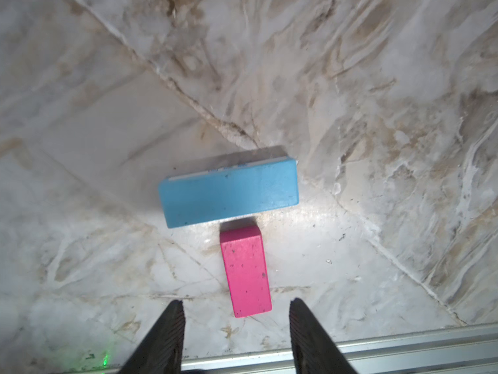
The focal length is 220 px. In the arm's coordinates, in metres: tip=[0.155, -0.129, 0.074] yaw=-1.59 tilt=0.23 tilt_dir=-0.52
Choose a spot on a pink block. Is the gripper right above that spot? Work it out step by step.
Pink block: at (240, 242)
Going straight down, the gripper lands at: (229, 244)
Error right in the image ≈ 0.008 m
Error up in the image ≈ 0.001 m
Image right, in the arm's axes = (cos(yaw), sin(yaw)) = (cos(-1.59), sin(-1.59)) = (-0.019, -1.000)
Image up, in the arm's axes = (-sin(yaw), cos(yaw)) = (1.000, -0.019)
Move = error right × image right + error up × image up = 0.008 × (-0.019, -1.000) + 0.001 × (1.000, -0.019) = (0.001, -0.008) m
New position = tip + move = (0.155, -0.129) + (0.001, -0.008) = (0.156, -0.137) m
Distance to move = √(0.001² + (-0.008)²) = 0.008 m
Lined up (within 0.02 m)? 0.008 < 0.02, so yes
